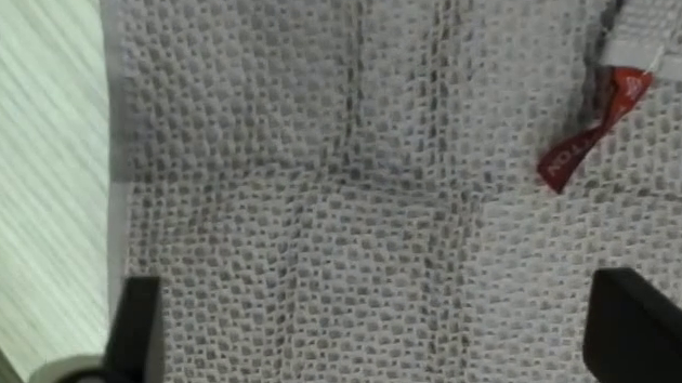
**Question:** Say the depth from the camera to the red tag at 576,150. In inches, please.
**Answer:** 9

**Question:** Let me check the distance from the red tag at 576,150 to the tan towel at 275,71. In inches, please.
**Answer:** 4

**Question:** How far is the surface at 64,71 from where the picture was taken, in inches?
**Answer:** 9

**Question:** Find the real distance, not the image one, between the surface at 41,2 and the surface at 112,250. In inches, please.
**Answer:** 3

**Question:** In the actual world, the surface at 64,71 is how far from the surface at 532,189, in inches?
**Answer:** 6

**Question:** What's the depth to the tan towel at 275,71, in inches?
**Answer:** 9

